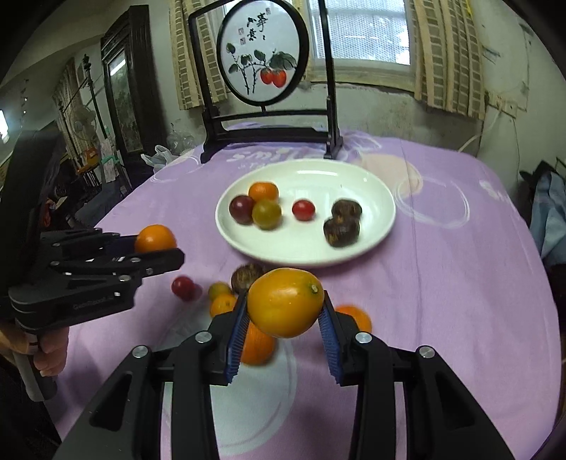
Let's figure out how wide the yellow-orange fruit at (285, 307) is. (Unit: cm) 3.7
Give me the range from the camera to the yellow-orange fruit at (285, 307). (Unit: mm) 93
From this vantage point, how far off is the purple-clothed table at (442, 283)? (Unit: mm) 200
